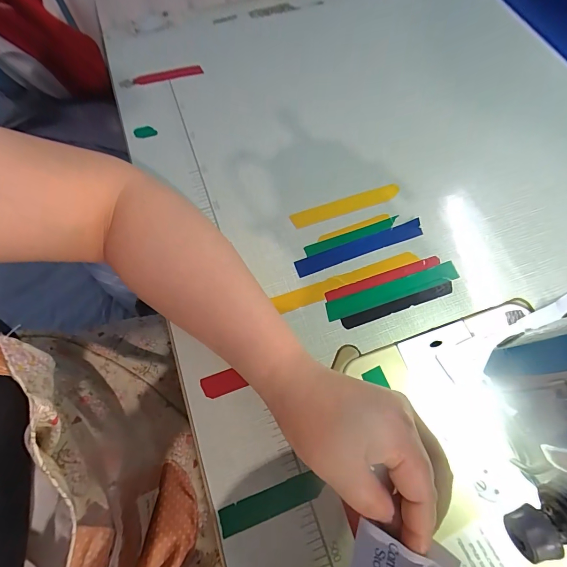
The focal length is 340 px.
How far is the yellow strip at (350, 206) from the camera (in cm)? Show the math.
Opposite edges: (291, 222), (399, 189)
Actual size ≈ 10.8 cm
Size in the image = sqrt((399 - 291)^2 + (222 - 189)^2) = 113 px
Distance from the camera = focal length * actual size / size in the image = 340 * 10.8 / 113 = 32.5 cm
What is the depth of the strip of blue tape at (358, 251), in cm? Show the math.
Opposite edges: (297, 270), (419, 226)
Actual size ≈ 12.0 cm
Size in the image = sqrt((419 - 297)^2 + (270 - 226)^2) = 130 px
Distance from the camera = focal length * actual size / size in the image = 340 * 12.0 / 130 = 31.4 cm
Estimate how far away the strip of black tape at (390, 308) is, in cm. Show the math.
Opposite edges: (342, 325), (452, 286)
Actual size ≈ 10.0 cm
Size in the image = sqrt((452 - 342)^2 + (325 - 286)^2) = 117 px
Distance from the camera = focal length * actual size / size in the image = 340 * 10.0 / 117 = 29.1 cm
